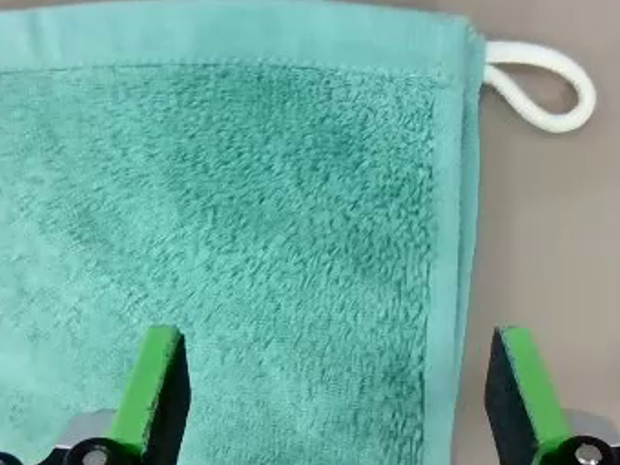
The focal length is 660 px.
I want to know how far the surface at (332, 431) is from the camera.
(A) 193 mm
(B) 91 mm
(A)
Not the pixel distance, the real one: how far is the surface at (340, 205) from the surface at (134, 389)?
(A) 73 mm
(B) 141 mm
(A)
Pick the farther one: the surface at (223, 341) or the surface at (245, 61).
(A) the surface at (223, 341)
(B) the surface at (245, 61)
(A)
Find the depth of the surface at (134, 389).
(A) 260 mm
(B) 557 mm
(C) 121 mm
(C)
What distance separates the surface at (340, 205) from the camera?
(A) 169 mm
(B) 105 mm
(A)
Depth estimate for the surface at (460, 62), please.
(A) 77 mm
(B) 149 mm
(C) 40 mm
(B)
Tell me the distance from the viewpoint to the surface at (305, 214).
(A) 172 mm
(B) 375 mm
(A)
